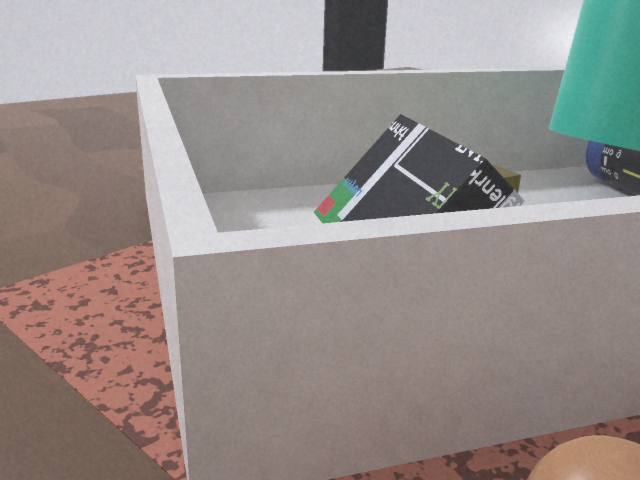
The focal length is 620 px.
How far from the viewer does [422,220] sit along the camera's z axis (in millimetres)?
164

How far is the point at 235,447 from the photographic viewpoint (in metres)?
0.17

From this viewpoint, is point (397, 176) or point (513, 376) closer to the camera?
point (513, 376)

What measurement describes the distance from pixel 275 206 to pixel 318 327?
224mm

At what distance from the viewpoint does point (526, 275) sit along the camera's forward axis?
172 mm

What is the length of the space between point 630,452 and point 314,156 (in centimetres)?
29.7

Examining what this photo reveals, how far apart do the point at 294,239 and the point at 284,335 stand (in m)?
0.03

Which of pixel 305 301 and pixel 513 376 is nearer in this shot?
pixel 305 301

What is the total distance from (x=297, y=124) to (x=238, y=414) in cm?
26.2

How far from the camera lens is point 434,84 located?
0.41 m

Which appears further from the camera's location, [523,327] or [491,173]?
[491,173]

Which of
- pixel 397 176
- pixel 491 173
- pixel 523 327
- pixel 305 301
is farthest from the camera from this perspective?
pixel 397 176

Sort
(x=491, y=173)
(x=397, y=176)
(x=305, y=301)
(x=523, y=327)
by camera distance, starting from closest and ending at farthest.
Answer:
(x=305, y=301) → (x=523, y=327) → (x=491, y=173) → (x=397, y=176)

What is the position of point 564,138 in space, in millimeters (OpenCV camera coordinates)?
(180, -75, 459)

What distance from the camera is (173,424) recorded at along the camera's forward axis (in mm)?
200

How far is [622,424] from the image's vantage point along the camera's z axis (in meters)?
0.21

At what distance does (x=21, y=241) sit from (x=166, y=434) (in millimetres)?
182

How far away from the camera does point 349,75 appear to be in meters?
0.39

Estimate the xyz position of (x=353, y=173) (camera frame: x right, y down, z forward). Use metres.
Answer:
(0.015, -0.031, 0.287)

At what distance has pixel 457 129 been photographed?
43.0 cm

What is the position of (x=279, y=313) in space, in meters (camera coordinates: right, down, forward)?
(-0.010, 0.018, 0.153)

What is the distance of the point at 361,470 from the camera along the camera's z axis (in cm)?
18.2

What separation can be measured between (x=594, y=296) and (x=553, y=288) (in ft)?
0.05
